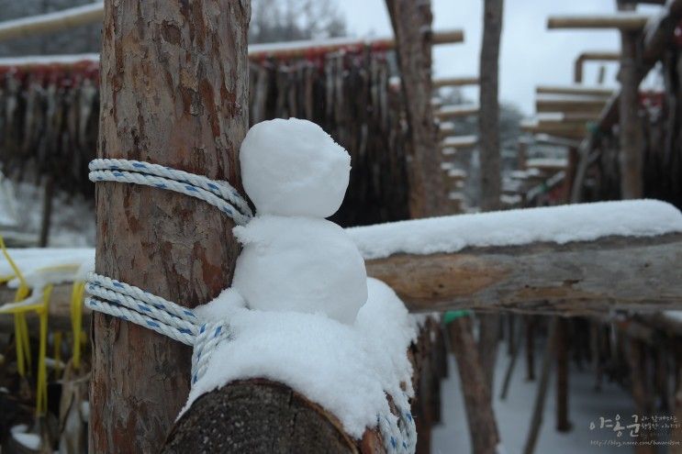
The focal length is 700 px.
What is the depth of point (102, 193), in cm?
57.7
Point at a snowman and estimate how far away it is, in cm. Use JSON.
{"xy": [296, 225], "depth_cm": 57.1}
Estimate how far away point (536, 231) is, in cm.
80.3
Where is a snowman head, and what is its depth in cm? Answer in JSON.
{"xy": [294, 169], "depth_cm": 56.8}
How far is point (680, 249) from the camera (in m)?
0.762
